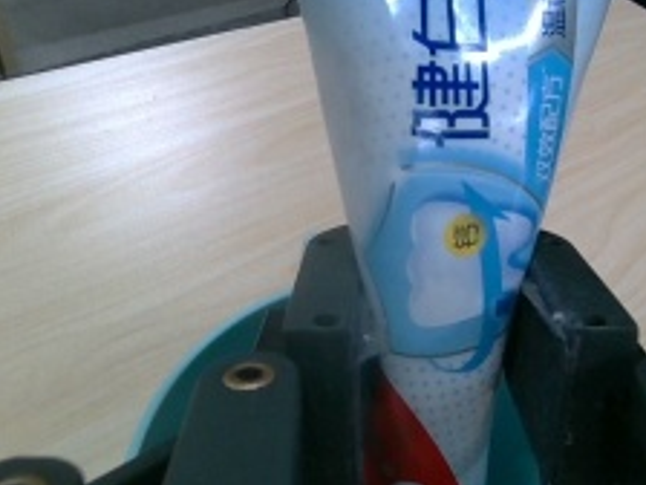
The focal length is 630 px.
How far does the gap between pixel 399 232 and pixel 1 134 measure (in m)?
0.278

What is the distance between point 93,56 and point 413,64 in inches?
63.16

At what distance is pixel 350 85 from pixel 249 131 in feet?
0.815

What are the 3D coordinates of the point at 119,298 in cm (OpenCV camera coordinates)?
(-7.7, 2.1, 24.6)

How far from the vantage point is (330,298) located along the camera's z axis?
0.082 m

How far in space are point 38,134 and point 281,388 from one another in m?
0.278

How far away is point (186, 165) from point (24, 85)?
0.335ft

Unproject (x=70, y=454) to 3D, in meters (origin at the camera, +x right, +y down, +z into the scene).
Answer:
(-0.079, 0.067, 0.205)

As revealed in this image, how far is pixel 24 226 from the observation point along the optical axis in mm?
266

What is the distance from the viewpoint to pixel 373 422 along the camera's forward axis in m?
0.087

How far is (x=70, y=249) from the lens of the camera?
0.855 ft

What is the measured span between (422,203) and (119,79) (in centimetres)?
30.0

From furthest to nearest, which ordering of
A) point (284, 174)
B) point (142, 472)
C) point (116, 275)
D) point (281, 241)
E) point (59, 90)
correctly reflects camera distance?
1. point (59, 90)
2. point (284, 174)
3. point (281, 241)
4. point (116, 275)
5. point (142, 472)

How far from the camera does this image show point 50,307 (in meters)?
0.241

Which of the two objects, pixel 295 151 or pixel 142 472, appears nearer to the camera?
pixel 142 472

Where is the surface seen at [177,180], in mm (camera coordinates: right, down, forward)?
(-66, -28, 292)

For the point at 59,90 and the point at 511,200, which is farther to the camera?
the point at 59,90

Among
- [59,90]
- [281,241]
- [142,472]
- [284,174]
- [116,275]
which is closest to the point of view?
[142,472]

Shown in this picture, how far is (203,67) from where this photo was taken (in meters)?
0.357

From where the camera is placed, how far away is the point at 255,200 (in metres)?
0.289

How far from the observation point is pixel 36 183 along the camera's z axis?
0.929ft

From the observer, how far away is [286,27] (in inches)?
15.57

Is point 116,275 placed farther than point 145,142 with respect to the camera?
No
